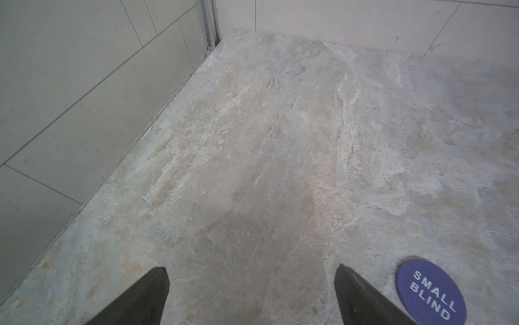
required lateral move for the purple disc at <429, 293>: right
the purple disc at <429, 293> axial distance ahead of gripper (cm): 2.4
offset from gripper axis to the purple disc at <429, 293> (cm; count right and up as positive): (14.0, -5.8)
